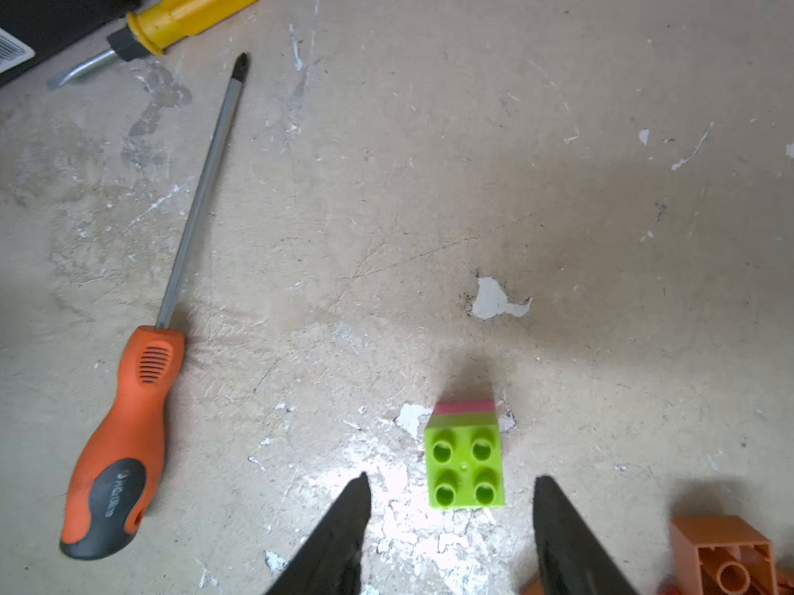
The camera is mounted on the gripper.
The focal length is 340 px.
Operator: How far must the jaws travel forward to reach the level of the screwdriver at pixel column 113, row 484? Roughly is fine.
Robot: 0.05 meters
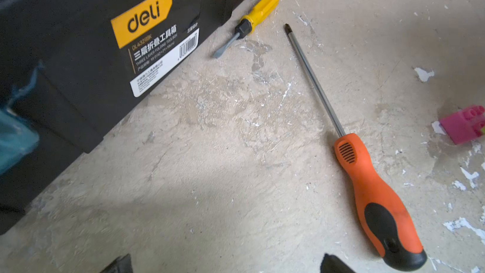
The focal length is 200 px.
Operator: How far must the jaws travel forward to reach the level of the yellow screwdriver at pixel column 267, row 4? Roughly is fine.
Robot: 0.22 meters
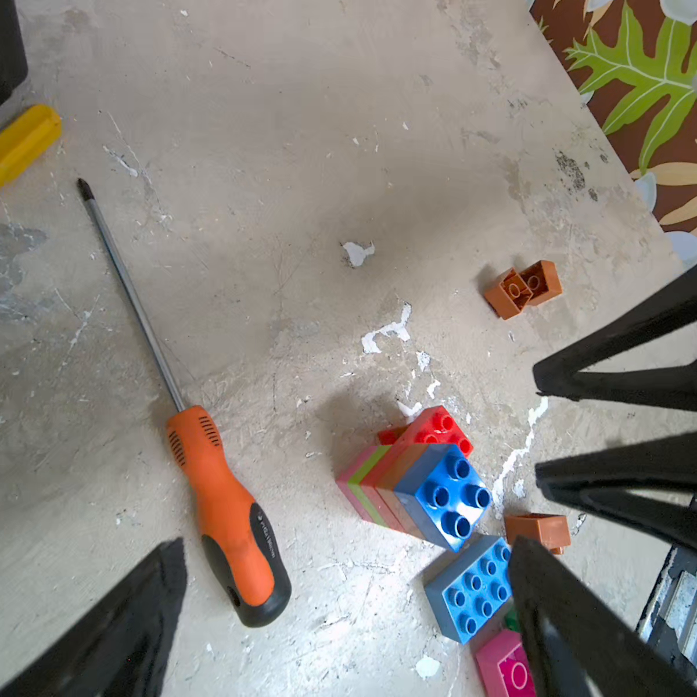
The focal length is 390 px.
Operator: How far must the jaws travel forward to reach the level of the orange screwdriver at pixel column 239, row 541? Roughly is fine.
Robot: 0.07 meters
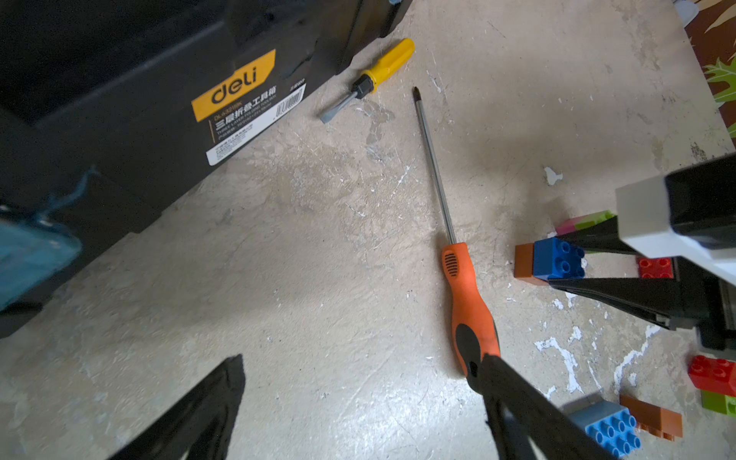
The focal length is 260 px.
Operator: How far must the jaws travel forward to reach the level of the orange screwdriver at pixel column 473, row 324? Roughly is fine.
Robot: 0.08 meters
